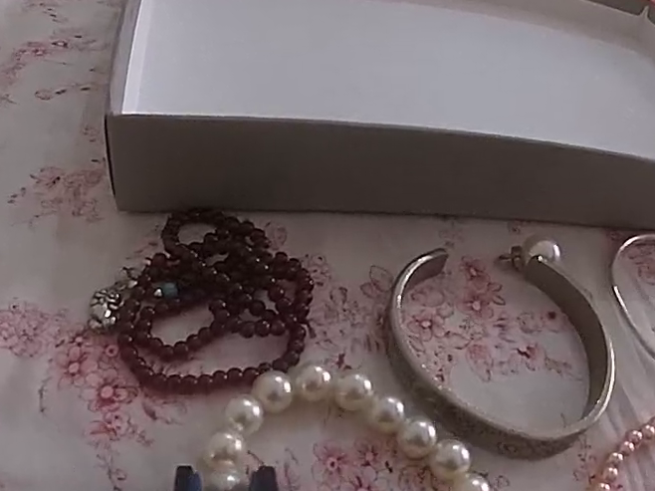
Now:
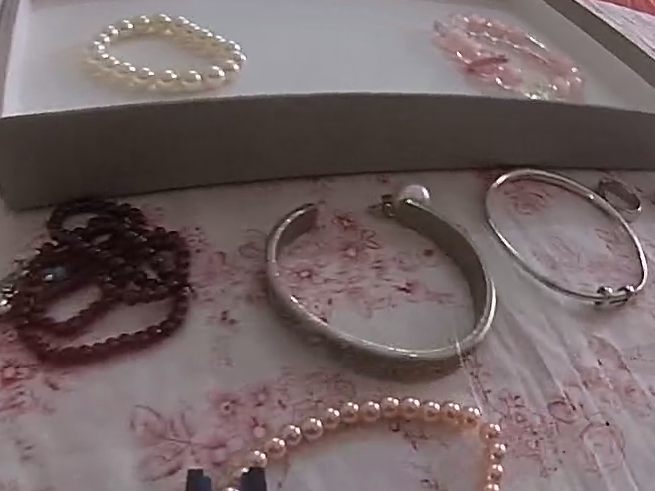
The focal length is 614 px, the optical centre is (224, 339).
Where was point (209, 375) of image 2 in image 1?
[318, 425]
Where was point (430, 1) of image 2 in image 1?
[565, 32]
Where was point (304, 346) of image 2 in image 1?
[419, 405]
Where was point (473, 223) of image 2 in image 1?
[598, 288]
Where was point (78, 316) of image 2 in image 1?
[186, 341]
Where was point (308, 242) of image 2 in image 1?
[432, 288]
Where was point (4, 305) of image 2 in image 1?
[108, 317]
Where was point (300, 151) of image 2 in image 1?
[435, 189]
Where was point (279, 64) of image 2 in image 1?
[414, 83]
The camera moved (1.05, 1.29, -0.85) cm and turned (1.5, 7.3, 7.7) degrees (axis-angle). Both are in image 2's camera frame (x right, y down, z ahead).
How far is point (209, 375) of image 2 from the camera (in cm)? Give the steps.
Match in image 1: (318, 425)
Lens distortion: small
Corrected for the turn = (318, 425) rotated by (-1.5, -7.3, -7.7) degrees = (251, 432)
Disparity in y = 432 - 375 = 57 px
Pixels from centre = 432 - 339 = 93 px
Depth = (focal length * move down - pixels from centre * move ahead) / disparity = (614 * 1.29 - 93 * (-0.85)) / 57 = (792.06 - (-79.05)) / 57 = 871.11 / 57 = 15.3 cm
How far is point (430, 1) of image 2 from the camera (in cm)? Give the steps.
Match in image 1: (565, 32)
Lens distortion: too large to triangulate
Depth ~ 32.8 cm
